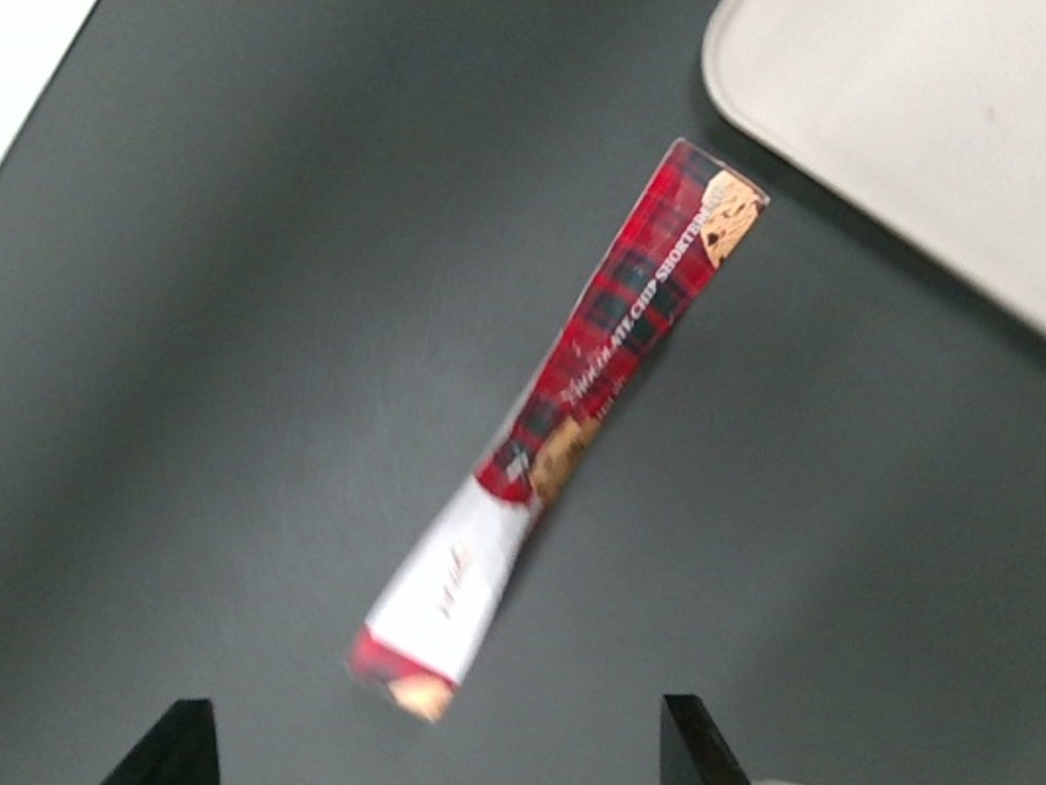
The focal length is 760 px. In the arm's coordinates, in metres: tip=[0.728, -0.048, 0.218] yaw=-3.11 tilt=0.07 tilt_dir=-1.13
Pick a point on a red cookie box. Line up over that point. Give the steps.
Red cookie box: pixel (572, 417)
Spot straight below the gripper: (463, 564)
Error right in the image ≈ 0.041 m
Error up in the image ≈ 0.055 m
Image right, in the arm's axes = (cos(yaw), sin(yaw)) = (cos(-3.11), sin(-3.11)) = (-1.000, -0.032)
Image up, in the arm's axes = (-sin(yaw), cos(yaw)) = (0.032, -1.000)
Move = error right × image right + error up × image up = 0.041 × (-1.000, -0.032) + 0.055 × (0.032, -1.000) = (-0.039, -0.056) m
Target = tip + move = (0.728, -0.048) + (-0.039, -0.056) = (0.689, -0.104) m
Length of the move = √((-0.039)² + (-0.056)²) = 0.068 m
Lined up before the move (within 0.02 m)? 0.068 ≥ 0.02, so no
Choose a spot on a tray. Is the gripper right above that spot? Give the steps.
Tray: pixel (954, 112)
Spot straight below the gripper: (463, 564)
Error right in the image ≈ 0.219 m
Error up in the image ≈ 0.185 m
Image right, in the arm's axes = (cos(yaw), sin(yaw)) = (cos(-3.11), sin(-3.11)) = (-1.000, -0.032)
Image up, in the arm's axes = (-sin(yaw), cos(yaw)) = (0.032, -1.000)
Move = error right × image right + error up × image up = 0.219 × (-1.000, -0.032) + 0.185 × (0.032, -1.000) = (-0.213, -0.192) m
Target = tip + move = (0.728, -0.048) + (-0.213, -0.192) = (0.515, -0.240) m
Length of the move = √((-0.213)² + (-0.192)²) = 0.287 m
Lined up (within 0.02 m)? 0.287 ≥ 0.02, so no
